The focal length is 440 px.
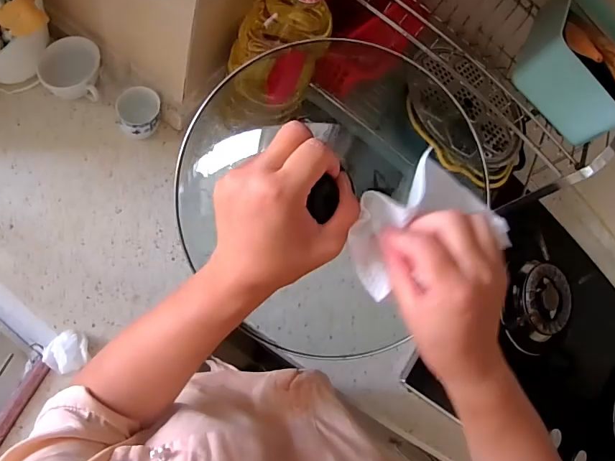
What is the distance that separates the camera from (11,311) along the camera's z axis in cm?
46.9

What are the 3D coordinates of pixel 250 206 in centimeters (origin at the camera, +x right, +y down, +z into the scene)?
(-3.4, -1.4, 26.0)

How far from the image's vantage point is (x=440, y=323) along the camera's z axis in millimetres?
258

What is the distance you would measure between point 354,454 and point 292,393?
10.8cm

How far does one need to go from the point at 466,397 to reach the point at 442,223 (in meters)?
0.128

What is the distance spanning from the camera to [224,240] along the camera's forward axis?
0.289m

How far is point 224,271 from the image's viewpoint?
29.1 cm

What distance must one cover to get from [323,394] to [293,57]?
0.352 meters

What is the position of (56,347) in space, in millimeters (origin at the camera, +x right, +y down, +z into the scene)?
(-300, 139, 453)

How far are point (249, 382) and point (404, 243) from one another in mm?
281

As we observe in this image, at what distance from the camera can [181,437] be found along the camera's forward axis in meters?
0.267

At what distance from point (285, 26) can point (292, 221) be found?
0.274 meters

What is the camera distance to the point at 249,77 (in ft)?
1.681

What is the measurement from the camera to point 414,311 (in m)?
0.278

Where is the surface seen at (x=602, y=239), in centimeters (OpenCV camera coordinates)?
(68.5, 1.7, 85.5)

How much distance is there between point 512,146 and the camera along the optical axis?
24.63 inches

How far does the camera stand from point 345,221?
28.4 cm
